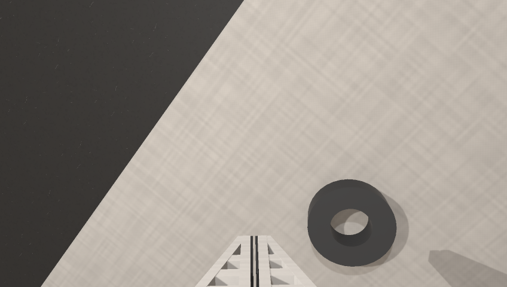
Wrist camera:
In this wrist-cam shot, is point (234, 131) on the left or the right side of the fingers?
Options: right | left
left
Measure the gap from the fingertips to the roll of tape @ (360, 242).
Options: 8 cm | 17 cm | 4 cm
17 cm
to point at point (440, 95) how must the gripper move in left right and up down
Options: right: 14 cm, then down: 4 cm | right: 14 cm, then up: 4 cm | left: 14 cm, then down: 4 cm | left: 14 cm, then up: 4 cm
right: 14 cm, then up: 4 cm
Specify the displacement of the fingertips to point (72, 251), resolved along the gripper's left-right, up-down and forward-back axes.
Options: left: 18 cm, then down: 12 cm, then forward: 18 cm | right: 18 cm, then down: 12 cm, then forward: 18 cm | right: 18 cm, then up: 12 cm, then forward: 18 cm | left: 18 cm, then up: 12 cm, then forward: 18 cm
left: 18 cm, then down: 12 cm, then forward: 18 cm
